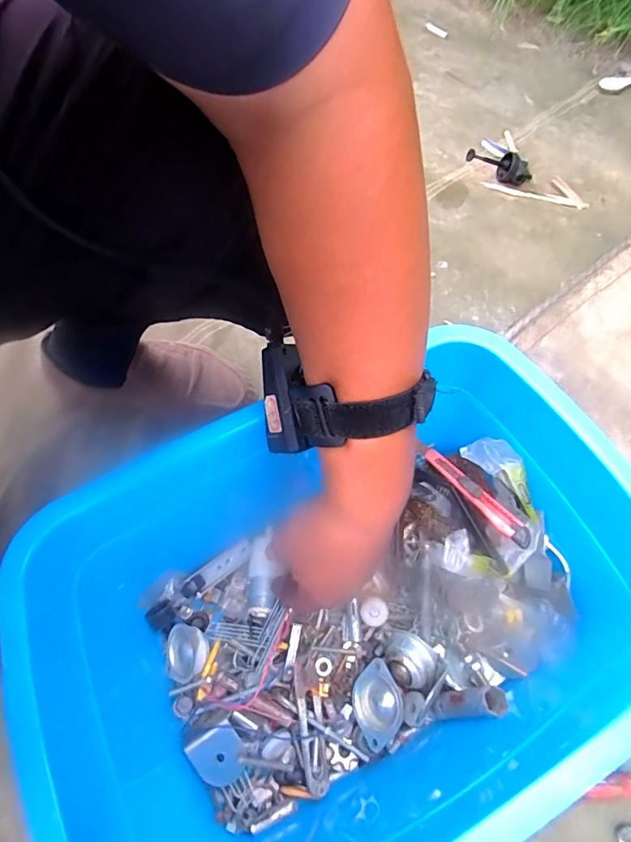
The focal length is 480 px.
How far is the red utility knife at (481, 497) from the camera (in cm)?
41.9
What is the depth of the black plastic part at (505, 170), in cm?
77.4
